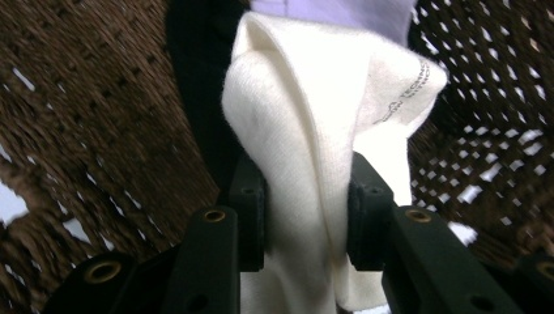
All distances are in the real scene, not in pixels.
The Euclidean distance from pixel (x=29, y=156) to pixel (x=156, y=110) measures 0.074 m.
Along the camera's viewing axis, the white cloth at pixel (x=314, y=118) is 0.080 m out.
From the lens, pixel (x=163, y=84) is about 0.192 m away.
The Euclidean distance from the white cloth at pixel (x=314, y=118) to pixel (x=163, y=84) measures 0.147 m.
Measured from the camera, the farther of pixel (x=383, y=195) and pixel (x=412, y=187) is pixel (x=412, y=187).
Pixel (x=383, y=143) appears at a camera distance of 0.124 m.
